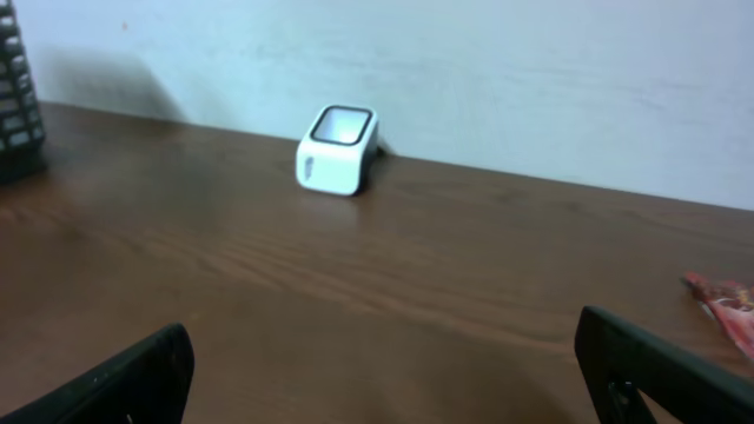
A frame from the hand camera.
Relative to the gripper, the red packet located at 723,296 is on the right.
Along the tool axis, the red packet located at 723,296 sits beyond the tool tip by 21.0 cm.
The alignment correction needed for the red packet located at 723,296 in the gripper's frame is 31.5 cm right and 14.1 cm down.
